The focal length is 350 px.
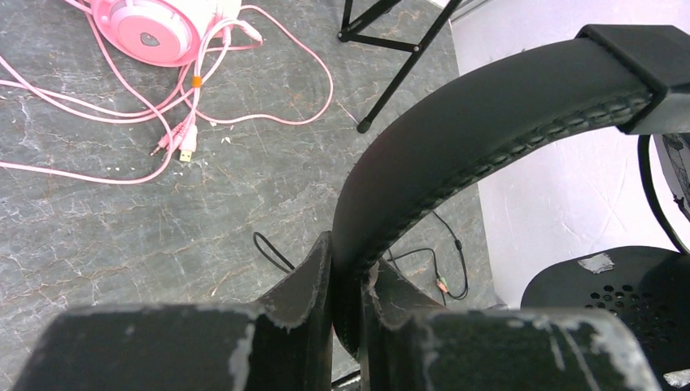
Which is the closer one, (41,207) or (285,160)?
(41,207)

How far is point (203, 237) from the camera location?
1.303 feet

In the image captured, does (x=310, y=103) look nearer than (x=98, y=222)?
No

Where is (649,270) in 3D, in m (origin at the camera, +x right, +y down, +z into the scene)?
(0.148, 0.037, 0.172)

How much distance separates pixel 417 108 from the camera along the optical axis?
9.1 centimetres

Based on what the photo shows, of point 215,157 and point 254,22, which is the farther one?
point 254,22

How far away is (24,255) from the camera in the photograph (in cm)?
29.9

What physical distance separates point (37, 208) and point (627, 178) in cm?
84.6

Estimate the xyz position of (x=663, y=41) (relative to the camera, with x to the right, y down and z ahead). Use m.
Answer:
(0.068, -0.034, 0.076)

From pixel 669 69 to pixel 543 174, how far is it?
0.750 metres

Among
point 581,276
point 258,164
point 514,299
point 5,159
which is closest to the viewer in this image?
point 581,276

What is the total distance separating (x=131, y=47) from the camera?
1.123 feet

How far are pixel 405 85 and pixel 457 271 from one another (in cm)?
38.4

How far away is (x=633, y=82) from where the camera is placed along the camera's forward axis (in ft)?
0.230

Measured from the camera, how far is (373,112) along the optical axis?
0.557m

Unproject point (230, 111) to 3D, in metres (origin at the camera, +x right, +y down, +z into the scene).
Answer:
(-0.151, -0.108, 0.443)

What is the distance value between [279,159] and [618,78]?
0.435 meters

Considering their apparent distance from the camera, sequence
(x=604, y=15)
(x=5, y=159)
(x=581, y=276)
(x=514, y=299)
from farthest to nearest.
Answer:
(x=514, y=299)
(x=604, y=15)
(x=5, y=159)
(x=581, y=276)

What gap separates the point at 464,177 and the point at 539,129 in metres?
0.017

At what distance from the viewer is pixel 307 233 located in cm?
48.9

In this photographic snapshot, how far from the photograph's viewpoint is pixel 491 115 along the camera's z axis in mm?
75

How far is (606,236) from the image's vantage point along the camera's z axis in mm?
658

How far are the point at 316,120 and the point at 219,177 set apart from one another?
180 mm
